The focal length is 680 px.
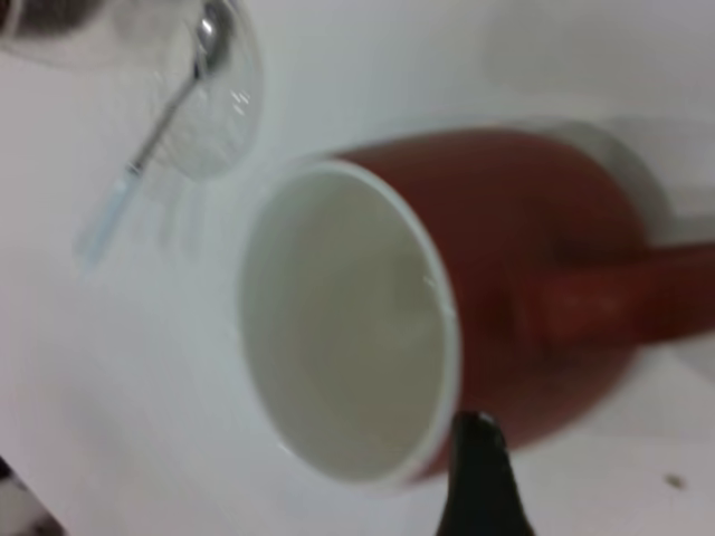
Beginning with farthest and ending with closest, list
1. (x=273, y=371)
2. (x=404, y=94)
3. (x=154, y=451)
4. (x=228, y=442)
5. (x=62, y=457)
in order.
1. (x=62, y=457)
2. (x=154, y=451)
3. (x=228, y=442)
4. (x=404, y=94)
5. (x=273, y=371)

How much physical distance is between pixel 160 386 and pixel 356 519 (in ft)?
0.46

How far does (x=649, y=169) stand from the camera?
152mm

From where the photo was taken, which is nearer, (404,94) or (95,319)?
(404,94)

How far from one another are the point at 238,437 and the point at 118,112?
161 mm

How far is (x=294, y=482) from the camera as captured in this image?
0.28 meters

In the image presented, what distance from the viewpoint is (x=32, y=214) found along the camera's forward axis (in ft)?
1.38

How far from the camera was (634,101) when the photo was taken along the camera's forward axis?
0.15 meters

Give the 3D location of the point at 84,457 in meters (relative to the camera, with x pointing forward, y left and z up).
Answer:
(0.435, 0.169, -0.117)

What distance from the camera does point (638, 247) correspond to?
0.507 ft

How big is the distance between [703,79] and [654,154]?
1.8cm

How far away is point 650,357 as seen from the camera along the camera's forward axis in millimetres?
161

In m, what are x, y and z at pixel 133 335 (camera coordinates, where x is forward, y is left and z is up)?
(0.355, 0.113, -0.032)

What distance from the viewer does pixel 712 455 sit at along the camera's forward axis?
15.5cm

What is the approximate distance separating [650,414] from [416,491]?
3.66 inches

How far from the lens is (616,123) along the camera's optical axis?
15.5 cm

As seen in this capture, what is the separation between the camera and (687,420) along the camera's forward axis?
15.7 centimetres

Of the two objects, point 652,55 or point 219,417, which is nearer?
point 652,55

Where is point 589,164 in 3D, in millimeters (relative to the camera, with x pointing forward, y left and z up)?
(160, -55, 25)

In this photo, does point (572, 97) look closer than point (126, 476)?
Yes

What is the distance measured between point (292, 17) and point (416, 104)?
0.06 metres

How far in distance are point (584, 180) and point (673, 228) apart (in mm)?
22

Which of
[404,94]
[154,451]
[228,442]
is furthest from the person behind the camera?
[154,451]
